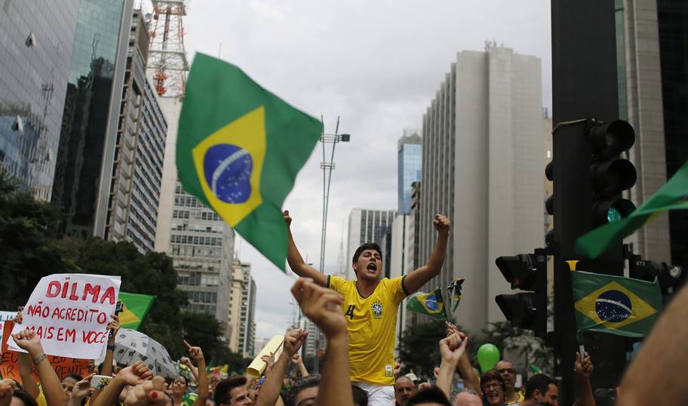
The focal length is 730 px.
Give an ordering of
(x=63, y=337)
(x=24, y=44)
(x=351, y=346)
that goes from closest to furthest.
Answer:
(x=351, y=346) → (x=63, y=337) → (x=24, y=44)

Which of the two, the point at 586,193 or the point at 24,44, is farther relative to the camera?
the point at 24,44

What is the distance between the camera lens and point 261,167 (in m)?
2.82

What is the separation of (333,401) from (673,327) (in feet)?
4.04

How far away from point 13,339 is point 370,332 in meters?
2.68

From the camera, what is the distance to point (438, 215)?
5.27 metres

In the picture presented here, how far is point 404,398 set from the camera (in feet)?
21.9

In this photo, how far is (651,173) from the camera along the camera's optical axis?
54.7m

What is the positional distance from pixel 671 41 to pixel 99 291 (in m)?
61.0

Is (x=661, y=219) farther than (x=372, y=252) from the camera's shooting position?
Yes

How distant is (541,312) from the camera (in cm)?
676

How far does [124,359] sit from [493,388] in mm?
10973

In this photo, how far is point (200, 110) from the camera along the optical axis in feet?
8.97

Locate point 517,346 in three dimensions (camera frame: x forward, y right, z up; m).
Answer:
(60.00, 14.17, -11.81)

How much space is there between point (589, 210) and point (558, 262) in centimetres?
52

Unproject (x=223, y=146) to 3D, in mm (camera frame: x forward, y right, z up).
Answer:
(2786, -462, 214)

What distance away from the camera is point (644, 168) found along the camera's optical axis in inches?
2172

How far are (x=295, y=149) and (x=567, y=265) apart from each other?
4.05 metres

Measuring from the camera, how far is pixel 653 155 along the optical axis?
184 ft

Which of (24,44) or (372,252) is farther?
(24,44)

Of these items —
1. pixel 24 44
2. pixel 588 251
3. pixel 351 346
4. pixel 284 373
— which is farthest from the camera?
pixel 24 44

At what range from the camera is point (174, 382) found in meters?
6.04

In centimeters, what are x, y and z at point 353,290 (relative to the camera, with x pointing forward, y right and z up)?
(607, 8, -74)
